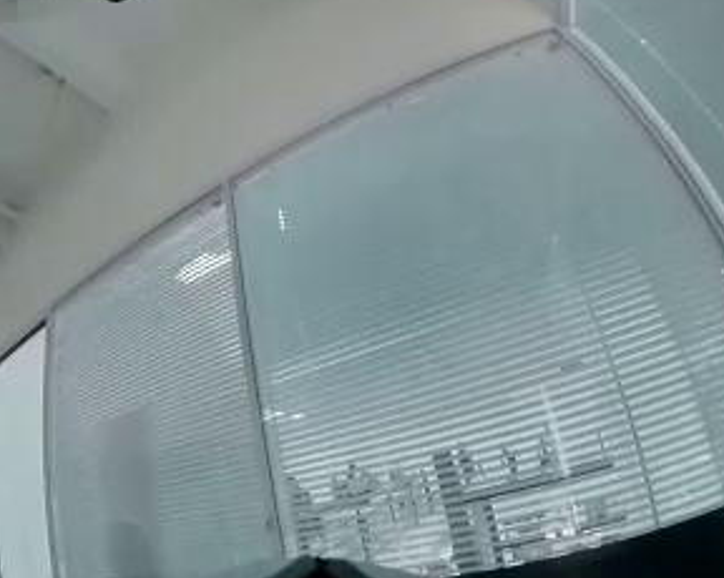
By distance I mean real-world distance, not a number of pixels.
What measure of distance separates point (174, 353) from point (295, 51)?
1292mm

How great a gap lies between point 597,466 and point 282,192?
1.11m

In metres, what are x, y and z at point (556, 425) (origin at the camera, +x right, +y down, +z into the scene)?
(0.398, 0.261, 0.696)

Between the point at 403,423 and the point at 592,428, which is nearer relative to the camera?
the point at 592,428

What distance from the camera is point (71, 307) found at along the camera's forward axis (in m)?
1.47

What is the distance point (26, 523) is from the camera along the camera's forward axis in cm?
114.6

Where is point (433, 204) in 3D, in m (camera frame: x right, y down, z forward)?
(0.184, -0.218, 0.989)

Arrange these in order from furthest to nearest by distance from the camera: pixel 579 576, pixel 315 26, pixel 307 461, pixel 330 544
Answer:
pixel 315 26
pixel 307 461
pixel 330 544
pixel 579 576

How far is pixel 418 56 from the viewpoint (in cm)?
121.8

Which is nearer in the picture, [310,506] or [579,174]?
[310,506]

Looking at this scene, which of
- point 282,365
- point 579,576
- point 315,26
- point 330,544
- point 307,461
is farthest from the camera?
point 315,26

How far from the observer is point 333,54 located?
1.39m

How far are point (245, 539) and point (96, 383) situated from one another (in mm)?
892

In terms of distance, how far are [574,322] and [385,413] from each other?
1.493 feet

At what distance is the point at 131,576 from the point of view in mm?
866

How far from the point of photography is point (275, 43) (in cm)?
158.4

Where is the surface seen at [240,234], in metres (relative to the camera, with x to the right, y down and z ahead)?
(-0.388, -0.182, 1.198)

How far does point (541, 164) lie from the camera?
36.49 inches

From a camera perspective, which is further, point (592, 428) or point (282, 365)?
point (282, 365)

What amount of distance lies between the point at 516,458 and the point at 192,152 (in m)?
1.58

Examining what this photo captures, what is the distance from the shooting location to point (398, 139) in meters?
1.12

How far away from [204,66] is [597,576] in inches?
94.74

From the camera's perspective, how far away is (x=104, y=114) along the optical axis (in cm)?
198.3
